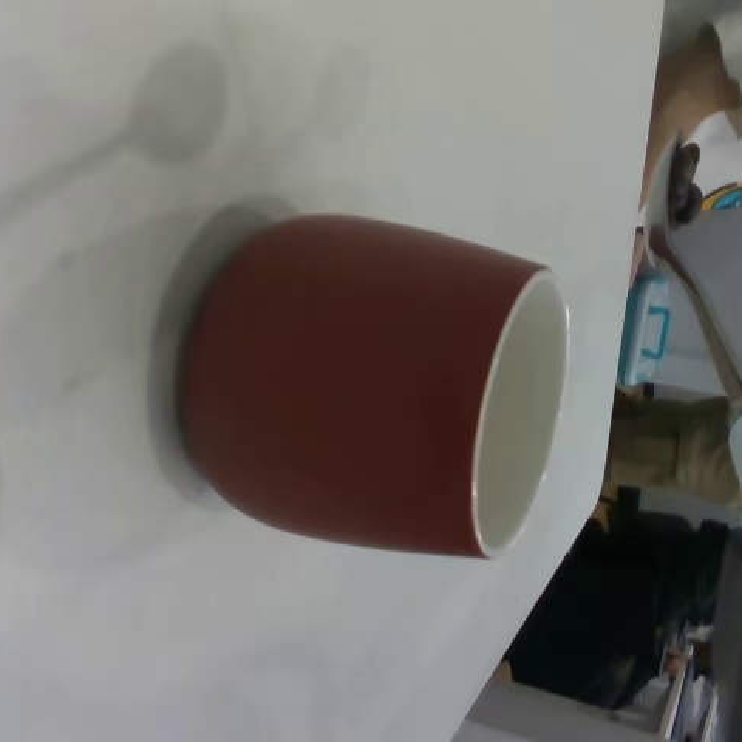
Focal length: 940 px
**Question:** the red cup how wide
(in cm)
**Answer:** About 11.1 centimeters, judging by the image.

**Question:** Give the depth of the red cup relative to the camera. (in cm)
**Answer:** The depth is 22.7 centimeters.

